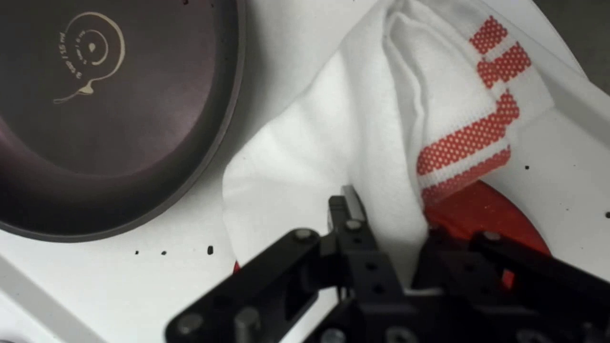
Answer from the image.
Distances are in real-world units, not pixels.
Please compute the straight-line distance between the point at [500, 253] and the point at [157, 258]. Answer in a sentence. In the real scene, the point at [500, 253] and the point at [157, 258] are separated by 299 mm, point to point.
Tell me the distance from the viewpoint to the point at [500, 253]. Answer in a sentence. The point at [500, 253] appears at a camera distance of 115 mm.
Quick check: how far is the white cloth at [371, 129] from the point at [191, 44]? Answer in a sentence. Going straight from the white cloth at [371, 129] to the point at [191, 44] covers 213 mm.
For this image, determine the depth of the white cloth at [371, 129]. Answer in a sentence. The image puts the white cloth at [371, 129] at a depth of 140 mm.
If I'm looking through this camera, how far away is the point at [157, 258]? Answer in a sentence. The point at [157, 258] has a depth from the camera of 328 mm.
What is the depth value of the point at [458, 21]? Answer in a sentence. The point at [458, 21] has a depth from the camera of 148 mm.
